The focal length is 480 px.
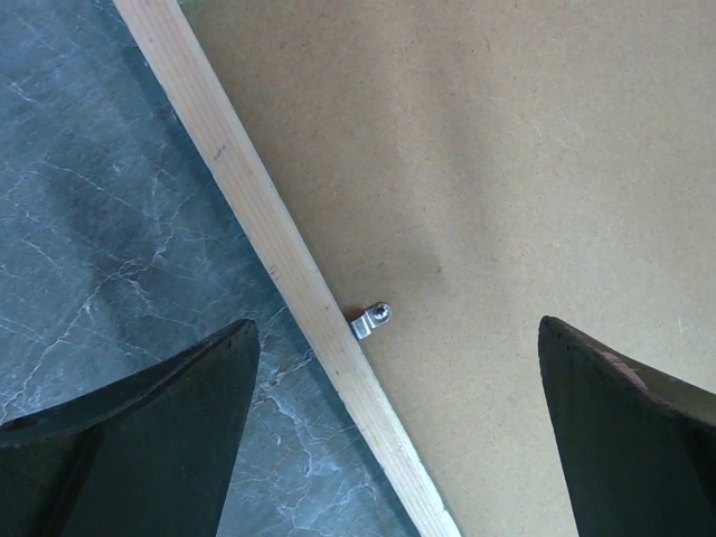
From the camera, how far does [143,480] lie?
86mm

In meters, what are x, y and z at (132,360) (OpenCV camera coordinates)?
(-0.073, 0.030, 0.165)

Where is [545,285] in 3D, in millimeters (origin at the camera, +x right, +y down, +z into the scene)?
(82, 8, 204)

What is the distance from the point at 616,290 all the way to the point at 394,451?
0.408 feet

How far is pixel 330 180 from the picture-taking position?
169 mm

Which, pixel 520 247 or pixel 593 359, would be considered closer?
pixel 593 359

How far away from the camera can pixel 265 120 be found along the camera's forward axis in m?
0.160

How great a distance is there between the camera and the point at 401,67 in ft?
0.550

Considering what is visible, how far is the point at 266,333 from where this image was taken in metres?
0.175

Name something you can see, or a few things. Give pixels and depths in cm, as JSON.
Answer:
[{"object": "small metal clip", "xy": [371, 320], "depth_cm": 18.4}]

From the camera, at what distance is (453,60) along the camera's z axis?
0.172 meters

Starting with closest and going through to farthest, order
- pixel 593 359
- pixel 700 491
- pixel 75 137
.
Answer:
pixel 700 491, pixel 593 359, pixel 75 137

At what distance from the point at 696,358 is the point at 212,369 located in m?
0.244

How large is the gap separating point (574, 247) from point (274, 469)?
0.502ft

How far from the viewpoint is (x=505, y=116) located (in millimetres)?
182

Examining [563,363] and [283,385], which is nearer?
[563,363]

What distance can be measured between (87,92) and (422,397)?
15.6 cm

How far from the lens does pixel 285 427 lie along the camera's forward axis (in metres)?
0.185
